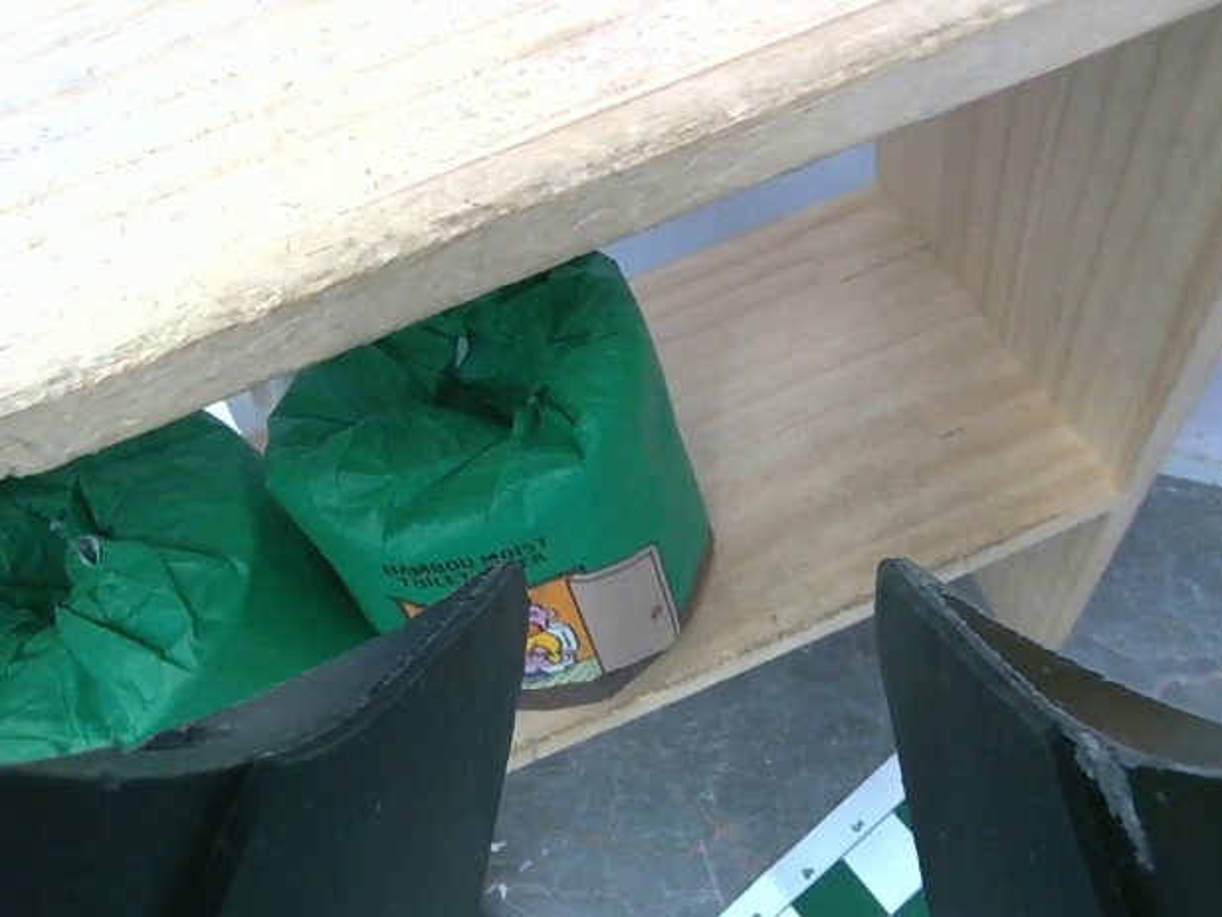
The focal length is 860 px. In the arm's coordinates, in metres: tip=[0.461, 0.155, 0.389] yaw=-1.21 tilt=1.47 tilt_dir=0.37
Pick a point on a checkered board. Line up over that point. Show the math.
Checkered board: at (838, 896)
Going straight down, the gripper lands at: (811, 886)
Gap right in the image ~ 0.014 m
Gap up in the image ~ -0.004 m
Image right, in the arm's axes = (cos(yaw), sin(yaw)) = (cos(-1.21), sin(-1.21)) = (0.353, -0.936)
Image up, in the arm's axes = (-sin(yaw), cos(yaw)) = (0.936, 0.353)
Move = gap right * image right + gap up * image up = 0.014 * (0.353, -0.936) + (-0.004) * (0.936, 0.353) = (0.001, -0.015) m
New position = tip + move = (0.461, 0.155) + (0.001, -0.015) = (0.462, 0.140) m
Length of the move = sqrt(0.001**2 + (-0.015)**2) = 0.015 m
Lined up already (within 0.02 m)? 0.015 < 0.02, so yes
